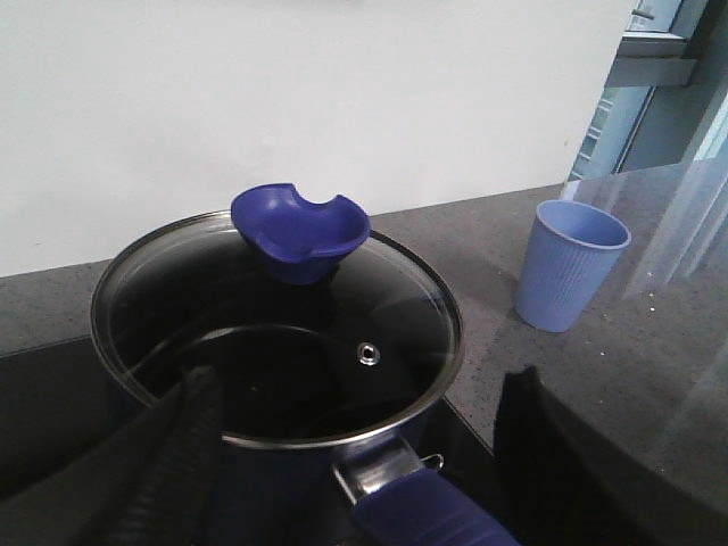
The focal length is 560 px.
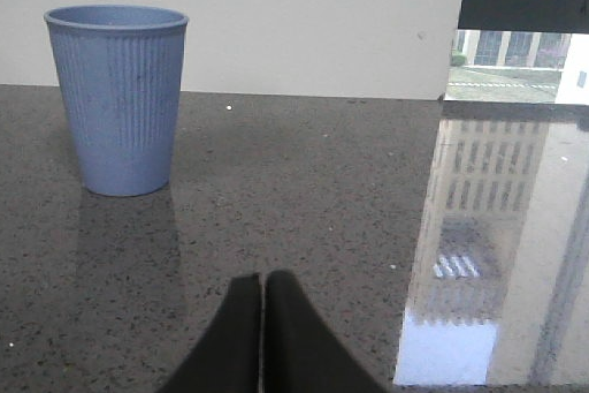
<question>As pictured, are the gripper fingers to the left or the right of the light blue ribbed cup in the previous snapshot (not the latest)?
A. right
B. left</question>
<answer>B. left</answer>
